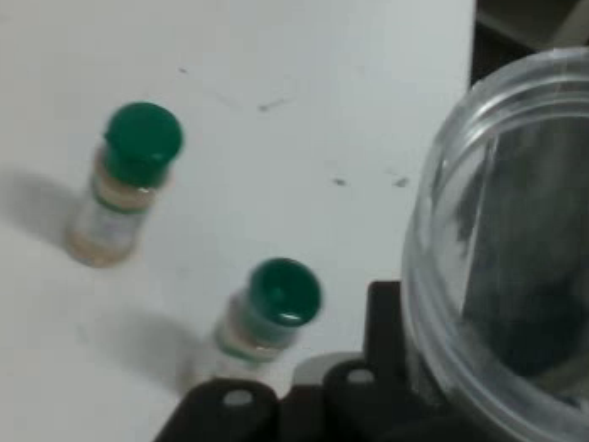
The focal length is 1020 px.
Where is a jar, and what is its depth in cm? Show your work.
Pixel: (142, 139)
Opposite edges: (94, 172), (154, 198)
Apparent span = √((154 - 94)² + (198 - 172)²) = 65 px
Physical span ≈ 3.1 cm
Depth = focal length × physical span / apparent span = 1020 × 3.1 / 65 = 48.6 cm
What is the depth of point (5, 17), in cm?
61.2
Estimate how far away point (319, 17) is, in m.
0.731
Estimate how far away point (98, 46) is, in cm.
63.1
